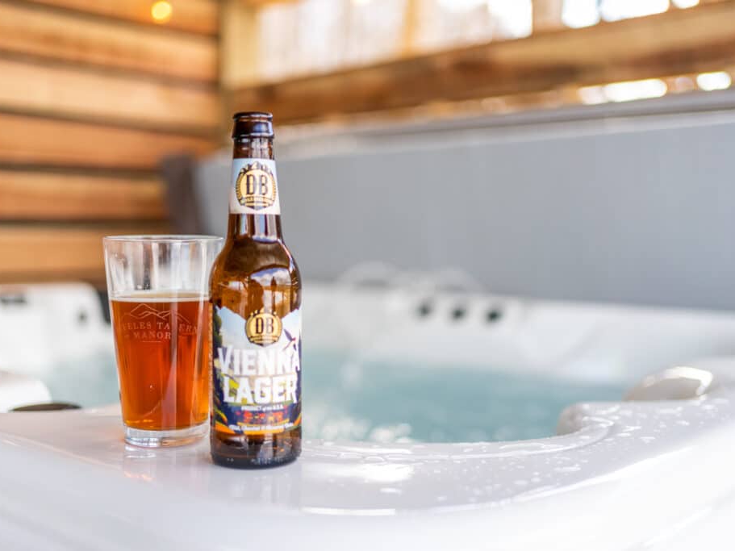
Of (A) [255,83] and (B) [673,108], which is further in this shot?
(A) [255,83]

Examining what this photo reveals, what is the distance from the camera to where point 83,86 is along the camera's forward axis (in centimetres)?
333

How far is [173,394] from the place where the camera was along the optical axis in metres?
0.68

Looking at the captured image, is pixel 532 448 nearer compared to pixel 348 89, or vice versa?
pixel 532 448

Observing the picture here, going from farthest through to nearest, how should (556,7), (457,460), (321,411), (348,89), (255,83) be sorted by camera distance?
(255,83), (348,89), (556,7), (321,411), (457,460)

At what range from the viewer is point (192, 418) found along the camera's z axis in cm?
70

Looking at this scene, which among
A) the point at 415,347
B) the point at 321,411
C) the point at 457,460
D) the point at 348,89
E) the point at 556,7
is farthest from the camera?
the point at 348,89

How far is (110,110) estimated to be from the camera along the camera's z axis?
11.2ft

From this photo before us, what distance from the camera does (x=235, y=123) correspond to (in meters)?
0.65

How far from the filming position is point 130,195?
357cm

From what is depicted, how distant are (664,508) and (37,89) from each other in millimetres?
3180

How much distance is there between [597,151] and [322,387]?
91cm

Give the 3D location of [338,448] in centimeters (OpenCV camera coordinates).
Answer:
(-3, 15, 67)

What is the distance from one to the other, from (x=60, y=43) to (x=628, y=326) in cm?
265

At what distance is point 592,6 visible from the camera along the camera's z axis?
2418mm

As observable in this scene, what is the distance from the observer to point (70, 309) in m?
2.16

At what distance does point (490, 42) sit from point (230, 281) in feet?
7.11

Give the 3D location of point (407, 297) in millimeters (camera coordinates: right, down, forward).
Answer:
(111, 60, 2116)

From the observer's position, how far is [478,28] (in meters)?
3.15

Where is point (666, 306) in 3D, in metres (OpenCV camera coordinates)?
(0.77, 0.08, 1.97)

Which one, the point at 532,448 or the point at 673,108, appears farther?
the point at 673,108

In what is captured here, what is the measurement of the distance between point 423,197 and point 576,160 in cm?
54

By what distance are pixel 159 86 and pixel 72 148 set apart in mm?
524
